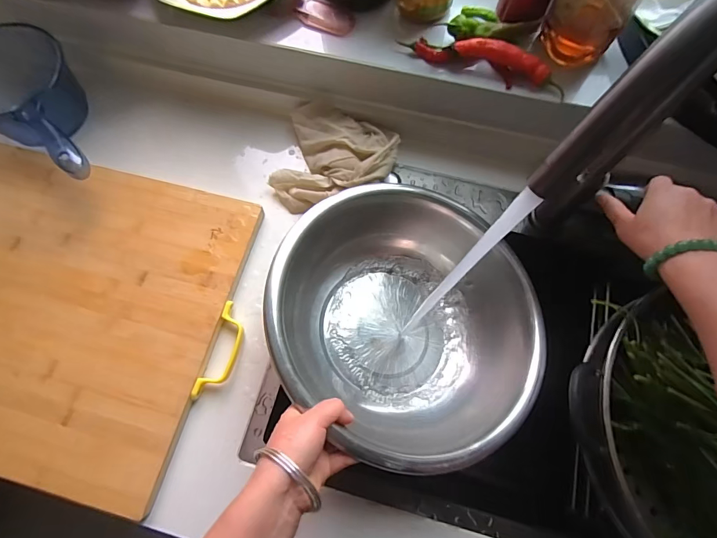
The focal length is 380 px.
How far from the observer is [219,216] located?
54.6 cm

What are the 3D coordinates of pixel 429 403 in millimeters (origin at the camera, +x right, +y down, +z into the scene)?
(94, 178, 505)

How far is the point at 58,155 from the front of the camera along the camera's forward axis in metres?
0.49

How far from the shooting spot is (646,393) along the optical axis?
0.43 metres

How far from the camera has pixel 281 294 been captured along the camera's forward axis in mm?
415

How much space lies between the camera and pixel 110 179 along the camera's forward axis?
541 millimetres

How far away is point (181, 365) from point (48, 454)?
0.566 ft

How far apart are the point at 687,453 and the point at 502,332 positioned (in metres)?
0.22

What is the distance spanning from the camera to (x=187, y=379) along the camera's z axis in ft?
1.54

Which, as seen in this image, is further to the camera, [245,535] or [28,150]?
[28,150]

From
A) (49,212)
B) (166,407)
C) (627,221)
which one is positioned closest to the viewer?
(627,221)

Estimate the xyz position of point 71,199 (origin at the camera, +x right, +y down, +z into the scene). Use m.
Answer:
(-0.413, -0.100, 0.549)

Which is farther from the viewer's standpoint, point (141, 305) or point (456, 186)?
point (456, 186)

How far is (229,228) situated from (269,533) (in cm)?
37.4

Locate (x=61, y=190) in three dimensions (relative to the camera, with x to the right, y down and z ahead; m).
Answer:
(-0.431, -0.114, 0.554)

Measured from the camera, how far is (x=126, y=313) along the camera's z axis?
1.612ft

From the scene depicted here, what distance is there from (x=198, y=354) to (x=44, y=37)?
1.658 feet

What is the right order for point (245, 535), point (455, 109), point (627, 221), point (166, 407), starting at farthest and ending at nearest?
1. point (455, 109)
2. point (166, 407)
3. point (627, 221)
4. point (245, 535)

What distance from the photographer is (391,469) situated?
362 mm

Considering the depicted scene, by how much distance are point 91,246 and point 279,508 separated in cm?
44.0

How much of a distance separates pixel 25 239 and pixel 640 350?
2.629ft

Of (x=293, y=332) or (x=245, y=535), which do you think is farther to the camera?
(x=293, y=332)

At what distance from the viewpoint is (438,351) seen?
55.0 cm
